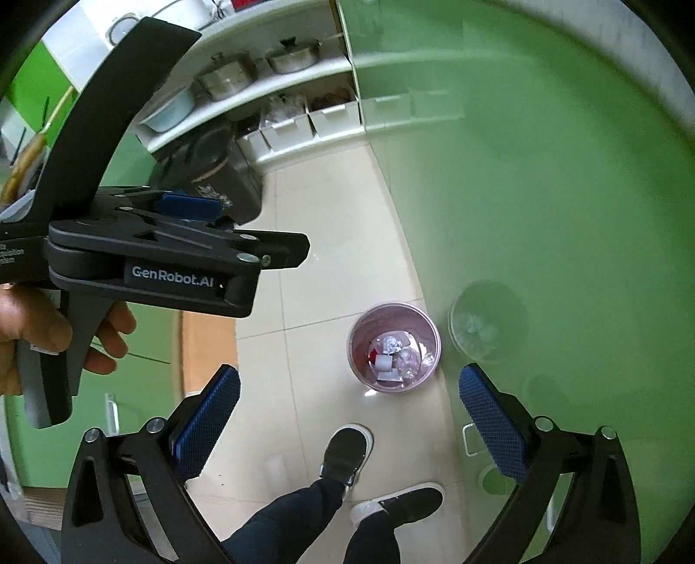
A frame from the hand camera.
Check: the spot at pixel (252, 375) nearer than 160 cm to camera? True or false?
true

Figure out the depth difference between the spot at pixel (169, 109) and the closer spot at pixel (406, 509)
Roughly 10.1 cm farther from the camera.

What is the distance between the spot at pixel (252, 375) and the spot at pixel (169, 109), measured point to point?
99.8 cm or so.

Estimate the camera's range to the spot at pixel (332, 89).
Maybe 89.1 cm.

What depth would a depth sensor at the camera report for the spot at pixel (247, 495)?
55.2 cm from the camera.

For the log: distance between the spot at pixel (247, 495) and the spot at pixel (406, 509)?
Looks like 44.2 cm.

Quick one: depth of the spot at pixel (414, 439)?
It's about 63.1 cm away.

